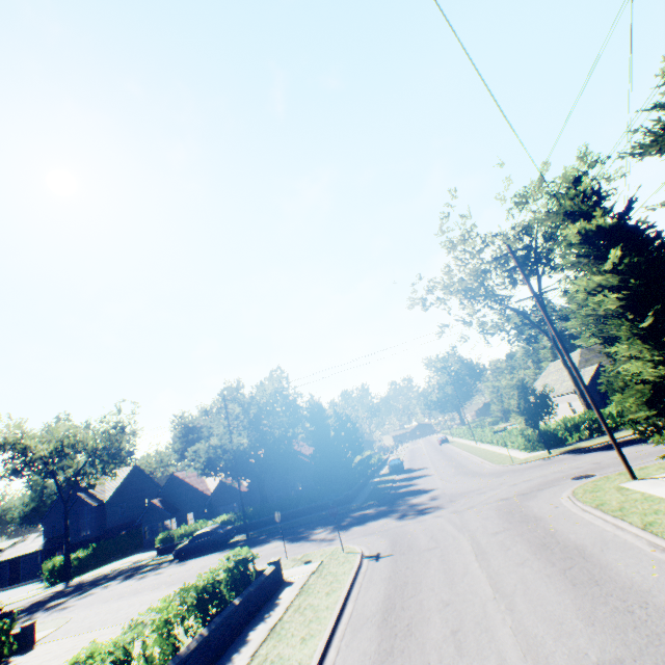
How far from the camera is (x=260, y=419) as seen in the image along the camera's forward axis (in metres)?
32.6

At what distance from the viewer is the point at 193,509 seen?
4209 cm

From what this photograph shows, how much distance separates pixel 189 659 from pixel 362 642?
4484mm

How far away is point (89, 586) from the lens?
26.7 m

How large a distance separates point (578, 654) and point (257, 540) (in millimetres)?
23828

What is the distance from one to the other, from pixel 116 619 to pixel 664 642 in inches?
812

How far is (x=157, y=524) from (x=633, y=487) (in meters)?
51.3

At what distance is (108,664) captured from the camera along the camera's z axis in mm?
7062

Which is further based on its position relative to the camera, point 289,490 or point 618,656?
point 289,490

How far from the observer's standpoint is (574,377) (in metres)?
30.0

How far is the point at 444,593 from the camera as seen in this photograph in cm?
929

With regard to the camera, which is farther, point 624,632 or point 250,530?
point 250,530

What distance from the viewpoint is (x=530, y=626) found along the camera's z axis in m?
6.96

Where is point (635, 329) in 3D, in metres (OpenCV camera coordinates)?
(11.27, -0.10, 12.37)

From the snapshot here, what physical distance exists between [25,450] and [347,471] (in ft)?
115

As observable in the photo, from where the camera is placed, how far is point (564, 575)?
27.7 ft

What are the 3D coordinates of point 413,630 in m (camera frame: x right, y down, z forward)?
(1.95, 7.20, 8.04)

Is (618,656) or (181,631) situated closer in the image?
(618,656)

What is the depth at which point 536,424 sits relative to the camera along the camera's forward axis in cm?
2456

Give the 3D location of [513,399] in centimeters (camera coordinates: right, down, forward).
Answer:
(1376, 509, 2523)

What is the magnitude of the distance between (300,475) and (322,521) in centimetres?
1446

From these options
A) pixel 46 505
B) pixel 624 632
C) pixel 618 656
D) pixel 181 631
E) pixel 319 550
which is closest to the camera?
pixel 618 656

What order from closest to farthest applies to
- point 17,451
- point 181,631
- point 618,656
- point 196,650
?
1. point 618,656
2. point 196,650
3. point 181,631
4. point 17,451
